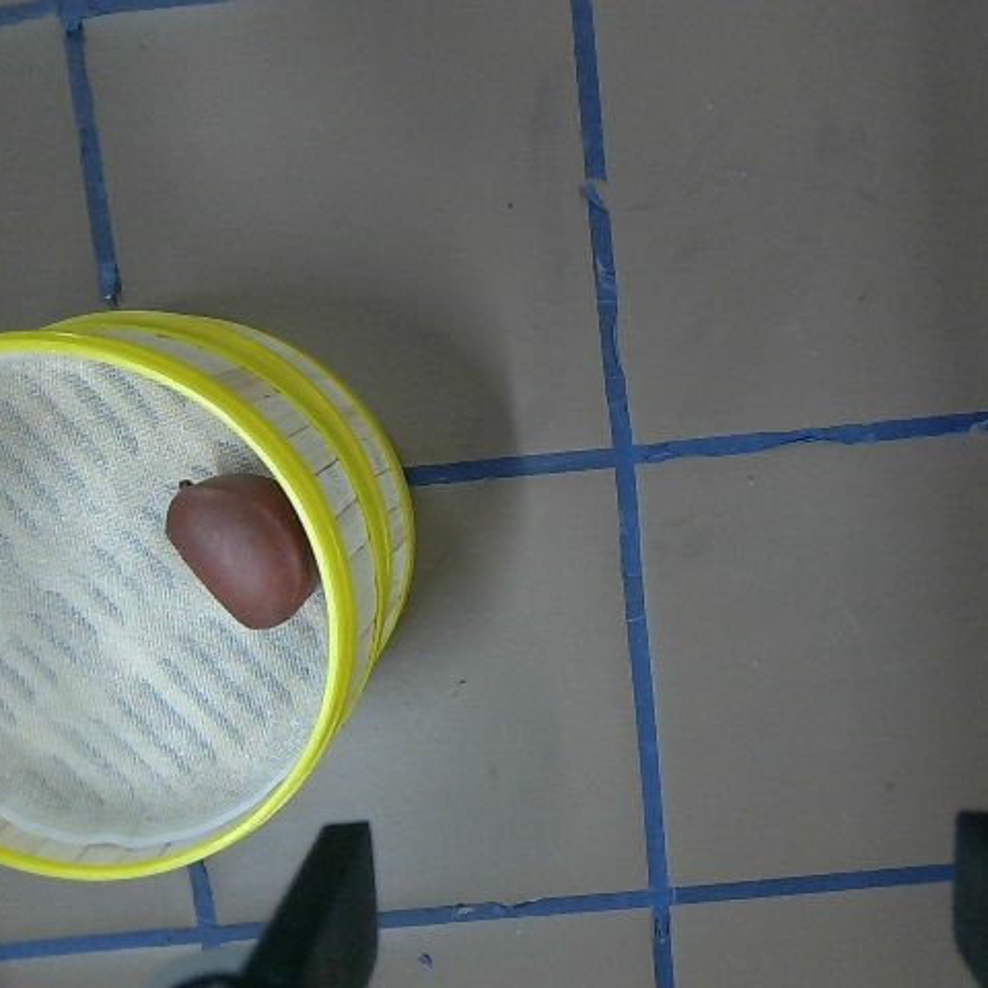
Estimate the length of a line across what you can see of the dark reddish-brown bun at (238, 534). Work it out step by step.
True size ≈ 6.4 cm
Endpoints: (203, 481), (294, 617)
Size in pixels = √((294 - 203)² + (617 - 481)²) = 164 px
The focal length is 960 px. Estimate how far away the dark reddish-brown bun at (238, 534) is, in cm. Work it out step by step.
Depth = focal length × true size / size in pixels = 960 × 6.4 / 164 = 37.5 cm
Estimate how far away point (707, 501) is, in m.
0.481
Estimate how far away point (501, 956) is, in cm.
51.8
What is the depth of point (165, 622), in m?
0.402
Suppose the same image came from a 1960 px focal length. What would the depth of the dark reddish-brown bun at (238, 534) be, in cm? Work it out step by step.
Depth = focal length × true size / size in pixels = 1960 × 6.4 / 164 = 76.5 cm
